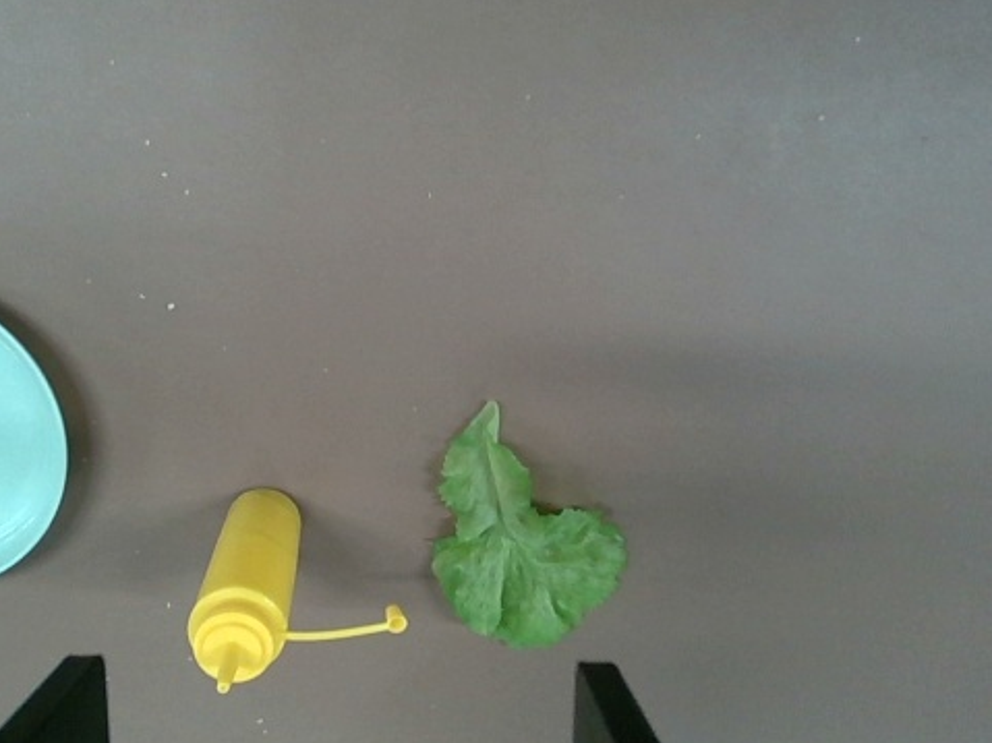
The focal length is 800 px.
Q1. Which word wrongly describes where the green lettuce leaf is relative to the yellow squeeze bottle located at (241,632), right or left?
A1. left

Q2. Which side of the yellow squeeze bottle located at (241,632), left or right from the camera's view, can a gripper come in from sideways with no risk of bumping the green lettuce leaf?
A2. left

